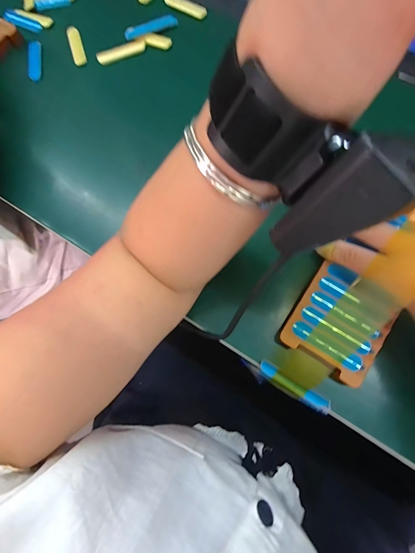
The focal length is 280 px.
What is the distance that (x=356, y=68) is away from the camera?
100mm

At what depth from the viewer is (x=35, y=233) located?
1.684 feet

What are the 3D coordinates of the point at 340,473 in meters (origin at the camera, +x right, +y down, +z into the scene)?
(0.192, 0.283, 0.408)

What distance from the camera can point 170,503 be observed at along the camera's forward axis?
175mm

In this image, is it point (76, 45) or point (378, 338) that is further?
point (76, 45)

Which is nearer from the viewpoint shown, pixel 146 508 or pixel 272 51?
pixel 272 51

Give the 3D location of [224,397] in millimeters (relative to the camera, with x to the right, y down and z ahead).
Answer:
(24, 171, 402)

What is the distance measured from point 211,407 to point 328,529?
0.718 feet

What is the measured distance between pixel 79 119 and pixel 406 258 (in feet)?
1.399

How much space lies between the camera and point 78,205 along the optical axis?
0.474 meters

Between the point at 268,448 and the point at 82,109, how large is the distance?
521 millimetres

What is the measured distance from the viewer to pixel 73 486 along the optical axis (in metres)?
0.144

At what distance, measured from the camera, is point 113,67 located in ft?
1.213

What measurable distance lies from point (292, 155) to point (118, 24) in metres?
0.391

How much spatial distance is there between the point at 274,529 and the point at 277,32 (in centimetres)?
27.3

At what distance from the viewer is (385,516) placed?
15.89 inches

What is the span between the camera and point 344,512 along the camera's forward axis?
390 mm

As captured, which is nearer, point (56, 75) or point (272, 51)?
point (272, 51)

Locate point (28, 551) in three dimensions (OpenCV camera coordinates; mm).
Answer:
(-76, 117, 121)

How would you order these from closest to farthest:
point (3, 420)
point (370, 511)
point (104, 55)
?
point (3, 420), point (104, 55), point (370, 511)

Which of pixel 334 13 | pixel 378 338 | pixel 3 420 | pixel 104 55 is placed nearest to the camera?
pixel 334 13

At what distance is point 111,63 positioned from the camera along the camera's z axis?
1.195ft

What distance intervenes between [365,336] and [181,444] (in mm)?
173
